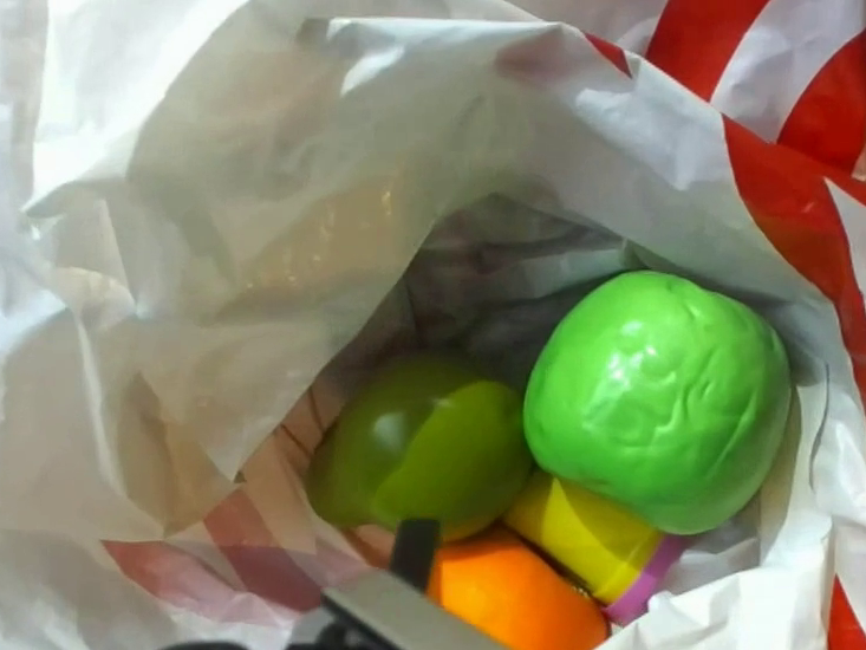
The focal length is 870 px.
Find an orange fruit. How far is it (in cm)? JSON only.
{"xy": [495, 583], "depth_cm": 29.3}
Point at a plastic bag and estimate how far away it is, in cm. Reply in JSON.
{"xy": [243, 196], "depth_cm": 21.5}
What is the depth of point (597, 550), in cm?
30.0
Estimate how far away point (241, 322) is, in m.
0.24
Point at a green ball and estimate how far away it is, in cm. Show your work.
Pixel: (658, 397)
Edge pixels: (610, 497), (716, 294)
Size in the image = √((716 - 610)² + (497 - 294)²) = 229 px
Physical size ≈ 6.4 cm
Depth = focal length × physical size / size in the image = 870 × 6.4 / 229 = 24.3 cm
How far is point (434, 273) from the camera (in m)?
0.29
